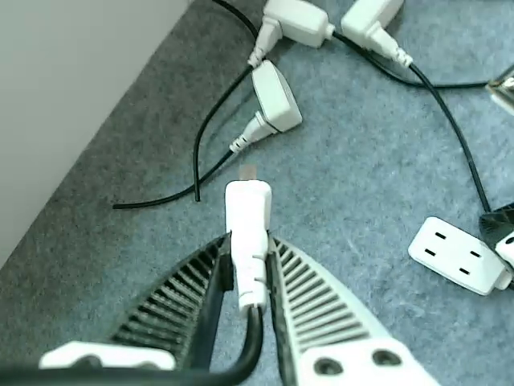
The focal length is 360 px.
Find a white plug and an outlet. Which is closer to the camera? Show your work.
White plug: pixel (246, 211), depth ≈ 12.6 cm
Outlet: pixel (461, 256), depth ≈ 21.9 cm
Comparison: 12.6 < 21.9
Answer: white plug
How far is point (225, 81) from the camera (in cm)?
31.7
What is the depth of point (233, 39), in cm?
32.1
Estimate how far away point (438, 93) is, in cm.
25.1
